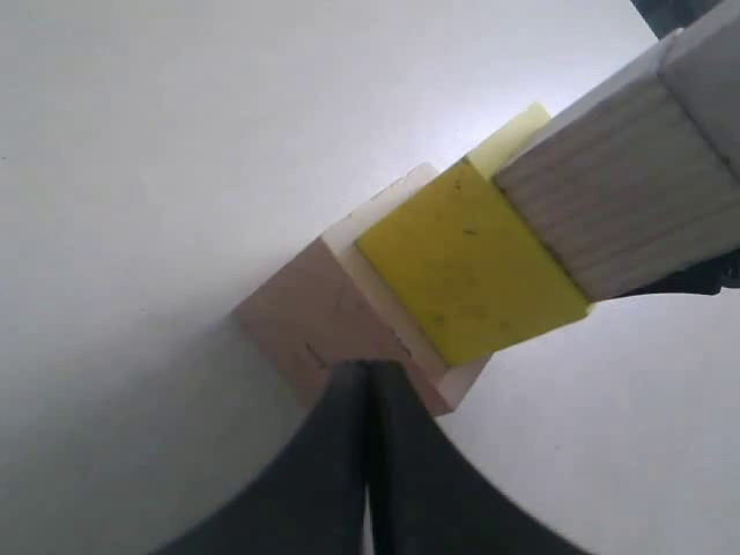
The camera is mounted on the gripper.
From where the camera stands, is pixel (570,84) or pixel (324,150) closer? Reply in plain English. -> Pixel (324,150), by the look of it.
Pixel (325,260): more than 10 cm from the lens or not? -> Yes.
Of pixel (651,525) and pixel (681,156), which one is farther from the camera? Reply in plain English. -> Pixel (651,525).
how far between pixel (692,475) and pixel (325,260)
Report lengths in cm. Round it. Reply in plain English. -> Roughly 35 cm.
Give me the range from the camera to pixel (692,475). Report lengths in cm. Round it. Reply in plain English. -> 41 cm, roughly.
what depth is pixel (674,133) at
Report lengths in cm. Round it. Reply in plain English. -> 14 cm from the camera.
